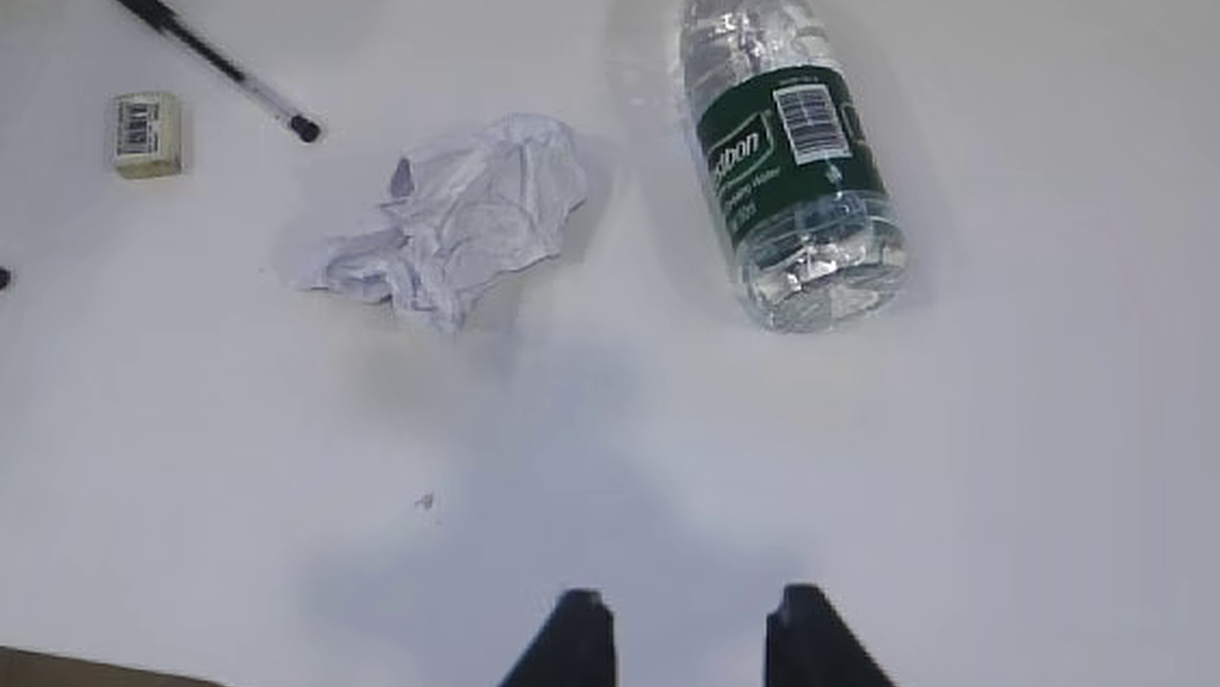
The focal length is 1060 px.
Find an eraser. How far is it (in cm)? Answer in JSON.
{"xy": [143, 132], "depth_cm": 42.1}
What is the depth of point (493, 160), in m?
0.377
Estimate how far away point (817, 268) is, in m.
0.372
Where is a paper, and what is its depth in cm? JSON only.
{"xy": [458, 212], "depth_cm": 37.7}
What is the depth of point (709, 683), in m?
0.375
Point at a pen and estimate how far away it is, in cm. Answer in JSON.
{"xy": [184, 33], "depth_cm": 44.7}
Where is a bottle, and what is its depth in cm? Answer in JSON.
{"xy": [789, 137], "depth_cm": 38.0}
